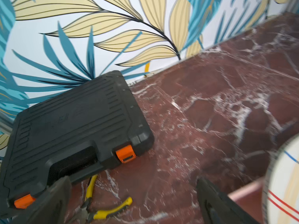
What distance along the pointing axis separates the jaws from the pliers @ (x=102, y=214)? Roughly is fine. roughly 3 in
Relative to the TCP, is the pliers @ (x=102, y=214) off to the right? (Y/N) N
